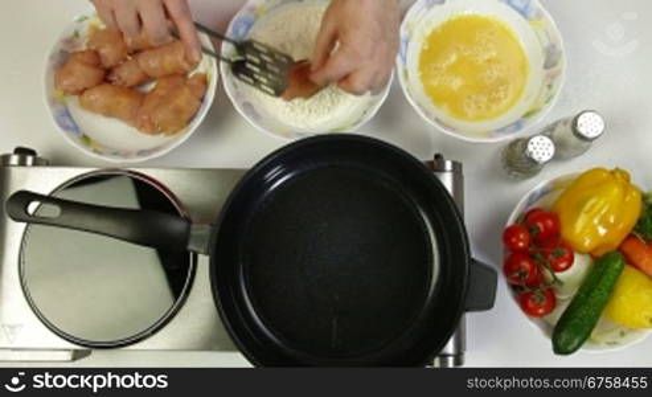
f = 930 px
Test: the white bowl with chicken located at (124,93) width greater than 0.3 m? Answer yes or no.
No.
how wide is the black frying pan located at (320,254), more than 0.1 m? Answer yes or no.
Yes.
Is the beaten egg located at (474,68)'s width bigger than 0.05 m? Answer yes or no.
Yes.
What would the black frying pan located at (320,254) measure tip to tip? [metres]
The real-world length of the black frying pan located at (320,254) comes to approximately 0.508 m.
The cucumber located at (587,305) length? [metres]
The overall length of the cucumber located at (587,305) works out to 0.129 m.
